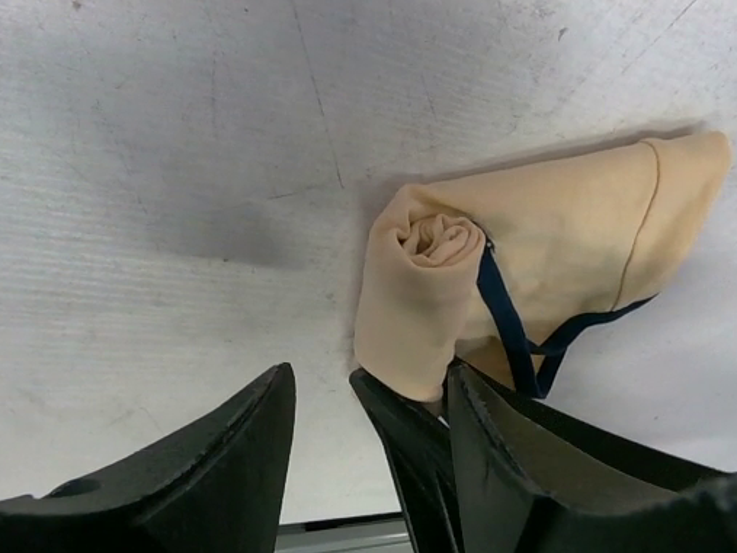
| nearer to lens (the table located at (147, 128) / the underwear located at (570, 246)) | the table |
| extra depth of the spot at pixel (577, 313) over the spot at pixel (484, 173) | 51mm |
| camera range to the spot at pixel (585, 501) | 63mm |
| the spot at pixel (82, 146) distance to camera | 131mm |
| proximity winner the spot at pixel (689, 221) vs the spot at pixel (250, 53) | the spot at pixel (250, 53) |
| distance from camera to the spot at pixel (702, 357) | 295mm |
